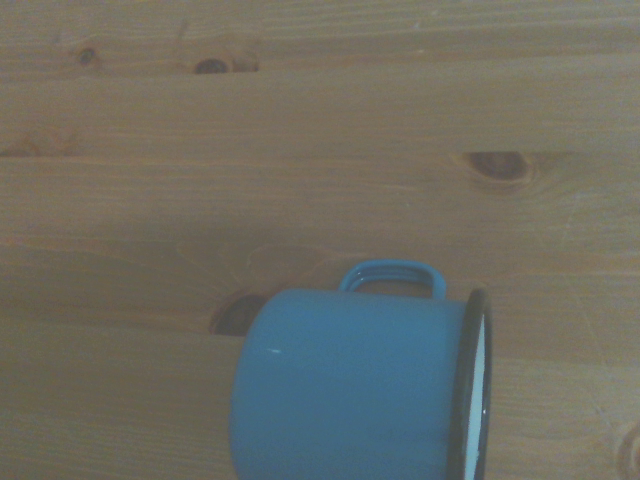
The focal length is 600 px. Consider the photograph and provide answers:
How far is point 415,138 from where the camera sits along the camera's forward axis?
28.9cm

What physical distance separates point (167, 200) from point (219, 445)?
0.127 metres

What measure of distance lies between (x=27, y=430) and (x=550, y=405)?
0.253m

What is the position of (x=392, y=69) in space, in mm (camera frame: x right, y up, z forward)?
(37, 88, 300)

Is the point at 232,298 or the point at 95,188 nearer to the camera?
the point at 232,298

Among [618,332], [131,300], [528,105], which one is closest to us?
[618,332]

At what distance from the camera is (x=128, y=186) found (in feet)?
1.072

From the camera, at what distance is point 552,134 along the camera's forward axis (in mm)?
273

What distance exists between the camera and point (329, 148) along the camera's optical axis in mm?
300

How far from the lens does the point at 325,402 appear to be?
0.606ft

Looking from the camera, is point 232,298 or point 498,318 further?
point 232,298

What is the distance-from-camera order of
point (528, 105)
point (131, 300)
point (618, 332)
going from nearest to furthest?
point (618, 332), point (528, 105), point (131, 300)

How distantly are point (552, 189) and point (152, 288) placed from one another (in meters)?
0.198

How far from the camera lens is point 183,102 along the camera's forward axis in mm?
329

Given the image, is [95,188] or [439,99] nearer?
[439,99]

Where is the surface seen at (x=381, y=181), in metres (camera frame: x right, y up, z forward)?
(0.031, 0.032, 0.289)

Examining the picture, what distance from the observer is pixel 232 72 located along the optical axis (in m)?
0.325

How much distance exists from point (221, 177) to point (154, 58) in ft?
0.280

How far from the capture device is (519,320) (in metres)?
0.260

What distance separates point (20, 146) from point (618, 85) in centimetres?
31.5

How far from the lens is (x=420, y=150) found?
0.288 metres

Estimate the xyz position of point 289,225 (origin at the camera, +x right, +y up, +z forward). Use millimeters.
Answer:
(-14, 11, 297)

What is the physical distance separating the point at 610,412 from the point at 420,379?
0.112 metres
